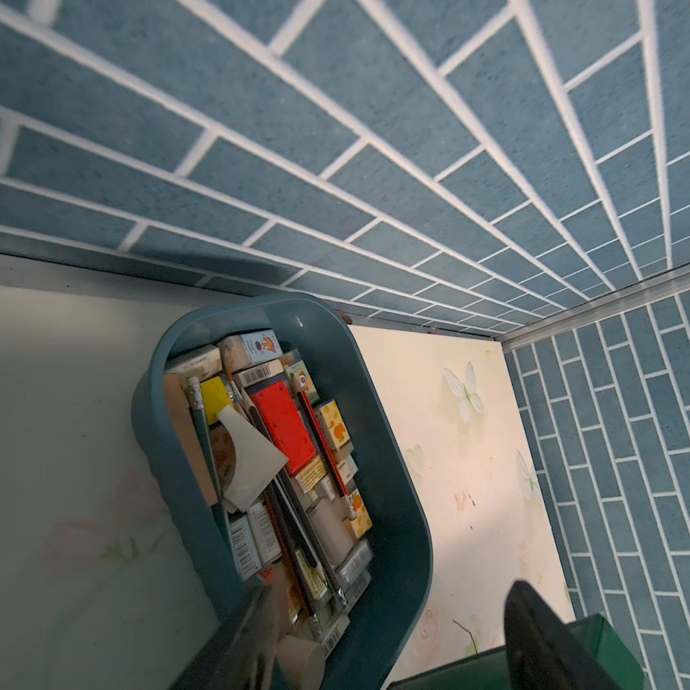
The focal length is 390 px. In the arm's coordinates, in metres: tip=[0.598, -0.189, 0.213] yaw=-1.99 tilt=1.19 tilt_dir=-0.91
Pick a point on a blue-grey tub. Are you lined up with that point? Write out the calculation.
Blue-grey tub: pixel (389, 507)
Going straight down, the gripper lands at: (107, 591)
Offset right in the image: about 0.189 m
Offset up in the image: about 0.061 m
Image right, in the arm's axes = (cos(yaw), sin(yaw)) = (cos(-1.99), sin(-1.99)) = (-0.407, -0.913)
Image up, in the arm's axes = (-sin(yaw), cos(yaw)) = (0.913, -0.407)
Move = offset right * image right + offset up * image up = 0.189 * (-0.407, -0.913) + 0.061 * (0.913, -0.407) = (-0.021, -0.197) m
Goal = tip + move = (0.598, -0.189) + (-0.021, -0.197) = (0.577, -0.386) m
Length of the move = sqrt((-0.021)^2 + (-0.197)^2) = 0.198 m
Lined up (within 0.02 m)? 0.198 >= 0.02, so no
